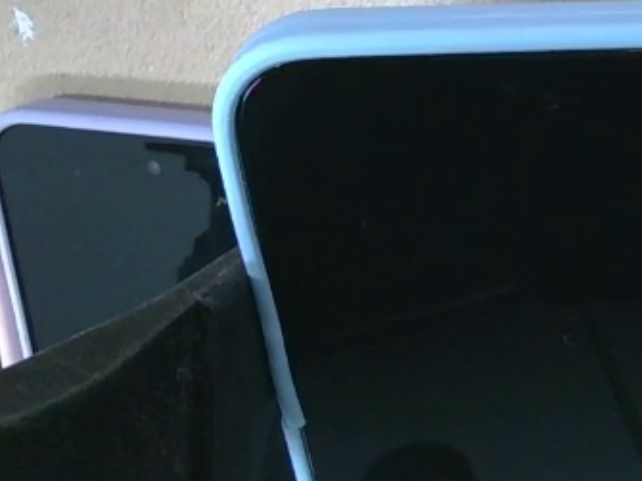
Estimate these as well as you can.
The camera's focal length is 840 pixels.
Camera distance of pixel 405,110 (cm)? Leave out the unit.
10.8

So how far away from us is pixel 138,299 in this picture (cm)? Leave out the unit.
19.7

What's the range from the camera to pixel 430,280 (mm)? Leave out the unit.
123

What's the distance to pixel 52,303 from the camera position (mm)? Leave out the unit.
209

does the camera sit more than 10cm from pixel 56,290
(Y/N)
Y

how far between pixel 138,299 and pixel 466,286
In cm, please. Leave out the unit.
9.5

